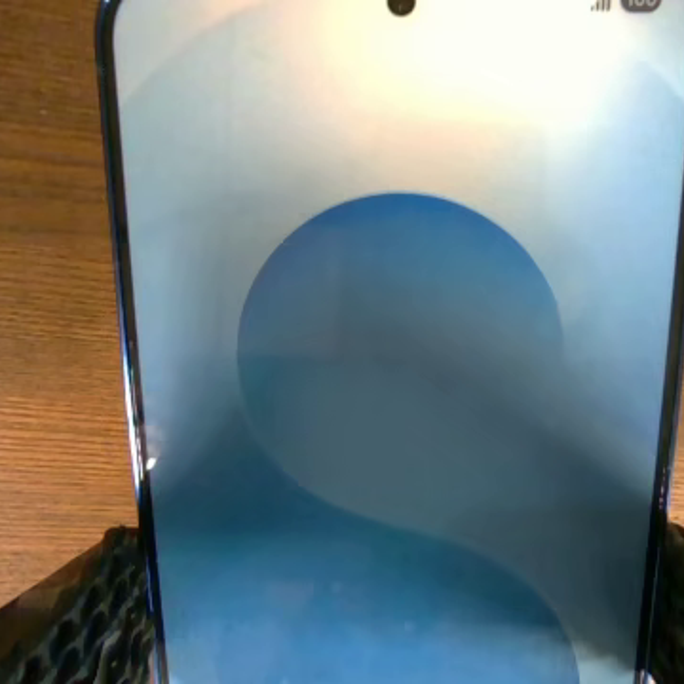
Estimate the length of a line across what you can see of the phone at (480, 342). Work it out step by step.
Real size ≈ 7.3 cm
Opposite edges: (124, 342), (683, 342)
Size in pixels = 683 - 124 = 559 px
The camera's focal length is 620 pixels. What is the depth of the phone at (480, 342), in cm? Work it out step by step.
Depth = focal length × real size / size in pixels = 620 × 7.3 / 559 = 8.1 cm
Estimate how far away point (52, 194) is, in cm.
18.7
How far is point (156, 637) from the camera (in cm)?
8.5
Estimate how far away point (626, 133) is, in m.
0.07
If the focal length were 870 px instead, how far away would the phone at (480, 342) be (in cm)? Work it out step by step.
Depth = focal length × real size / size in pixels = 870 × 7.3 / 559 = 11.4 cm
